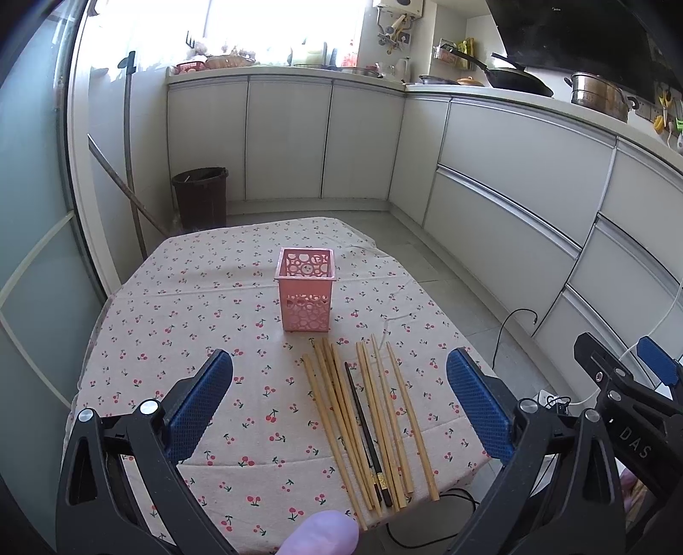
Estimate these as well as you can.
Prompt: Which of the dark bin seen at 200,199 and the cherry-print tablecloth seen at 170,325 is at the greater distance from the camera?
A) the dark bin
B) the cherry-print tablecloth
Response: A) the dark bin

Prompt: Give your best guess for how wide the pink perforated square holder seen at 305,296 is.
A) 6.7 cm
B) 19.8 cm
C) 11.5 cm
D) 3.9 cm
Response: A) 6.7 cm

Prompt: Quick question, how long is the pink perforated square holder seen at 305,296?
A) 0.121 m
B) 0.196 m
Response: A) 0.121 m

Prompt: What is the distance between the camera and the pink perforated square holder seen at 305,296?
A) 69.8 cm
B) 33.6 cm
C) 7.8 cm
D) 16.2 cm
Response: B) 33.6 cm

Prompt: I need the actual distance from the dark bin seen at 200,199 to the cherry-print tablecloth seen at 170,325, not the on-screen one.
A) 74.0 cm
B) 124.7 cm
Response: A) 74.0 cm

